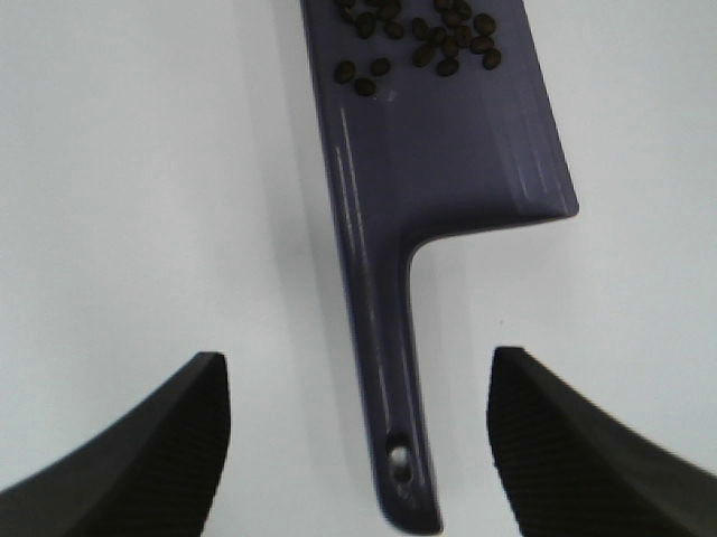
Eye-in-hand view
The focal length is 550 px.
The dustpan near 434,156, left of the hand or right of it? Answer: right
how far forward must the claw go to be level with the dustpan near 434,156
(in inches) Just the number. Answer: 6.7
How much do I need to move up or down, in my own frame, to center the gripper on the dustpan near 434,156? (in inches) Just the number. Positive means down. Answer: -0.6
